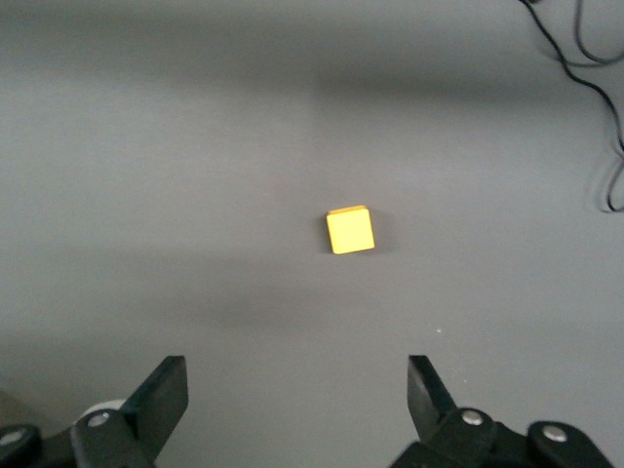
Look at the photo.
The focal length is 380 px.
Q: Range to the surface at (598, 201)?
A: 494 mm.
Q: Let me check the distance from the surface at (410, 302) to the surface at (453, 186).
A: 171 mm.
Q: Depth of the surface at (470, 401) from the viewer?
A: 555 mm.
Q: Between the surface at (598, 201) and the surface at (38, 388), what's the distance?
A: 875 mm.
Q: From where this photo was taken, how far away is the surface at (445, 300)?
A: 531 mm.
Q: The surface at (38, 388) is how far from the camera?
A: 600 mm.
